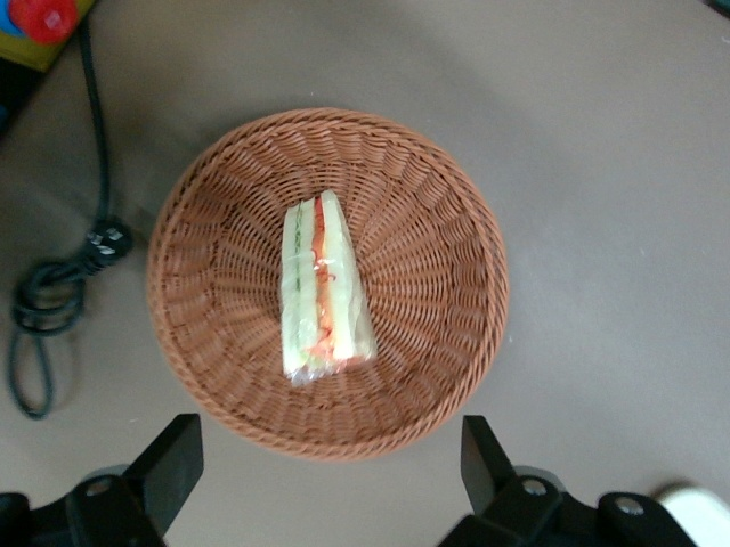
[INFO] the basket est. width: 29 cm
[INFO] the basket camera distance: 38 cm
